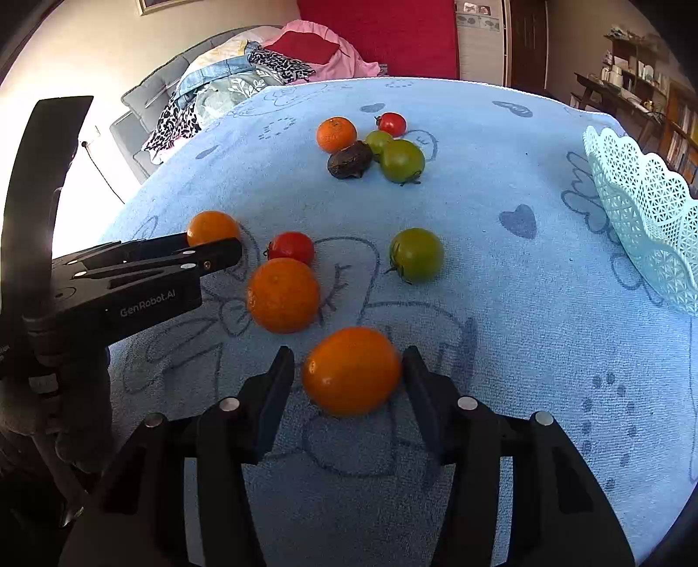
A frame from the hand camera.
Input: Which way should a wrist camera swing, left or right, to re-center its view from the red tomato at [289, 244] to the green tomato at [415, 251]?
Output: right
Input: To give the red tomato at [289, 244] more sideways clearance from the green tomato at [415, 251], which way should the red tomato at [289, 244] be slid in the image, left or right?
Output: left
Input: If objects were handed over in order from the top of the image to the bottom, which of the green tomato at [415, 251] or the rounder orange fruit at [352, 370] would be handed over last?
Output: the rounder orange fruit
